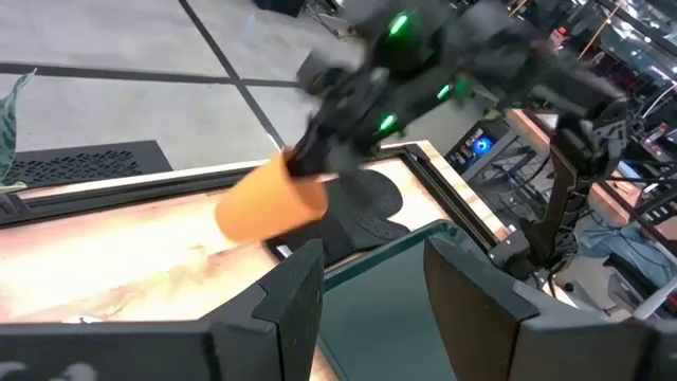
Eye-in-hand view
Find the depth of point <262, 288>.
0.072 metres.

Range to point <551, 218>?
0.594 metres.

Point <595, 16> vs point <172, 18>: is the first one nearer the camera? (yes/no)
No.

Estimate depth: point <351, 108>.
0.309 metres.

Not the pixel distance, the real one: how far is point <293, 179> from point <351, 108>?
0.098 metres.

Estimate how far from the lens point <403, 87> is.
0.305 metres.

Say the depth of point <293, 179>.
0.356 metres.

